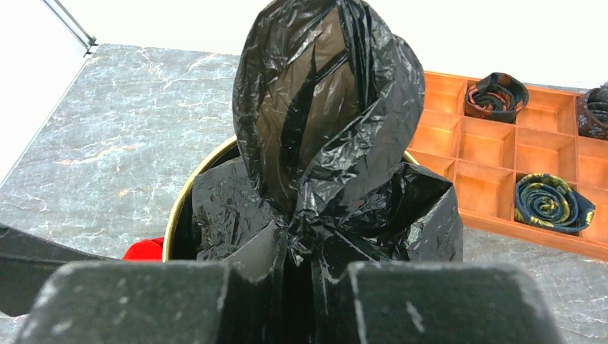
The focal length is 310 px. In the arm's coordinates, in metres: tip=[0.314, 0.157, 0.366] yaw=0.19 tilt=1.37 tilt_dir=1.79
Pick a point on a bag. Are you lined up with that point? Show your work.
Bag: at (323, 107)
Spot straight below the gripper: (299, 207)
Gap right in the image ~ 0.015 m
Gap up in the image ~ 0.011 m
Image right, in the arm's axes = (cos(yaw), sin(yaw)) = (cos(0.19), sin(0.19)) = (0.982, 0.189)
Image up, in the arm's axes = (-sin(yaw), cos(yaw)) = (-0.189, 0.982)
Move = gap right * image right + gap up * image up = 0.015 * (0.982, 0.189) + 0.011 * (-0.189, 0.982) = (0.013, 0.014) m
Goal = tip + move = (0.314, 0.157) + (0.013, 0.014) = (0.327, 0.171) m
Distance to move = sqrt(0.013**2 + 0.014**2) = 0.019 m
Lined up (within 0.02 m)? 0.019 < 0.02, so yes
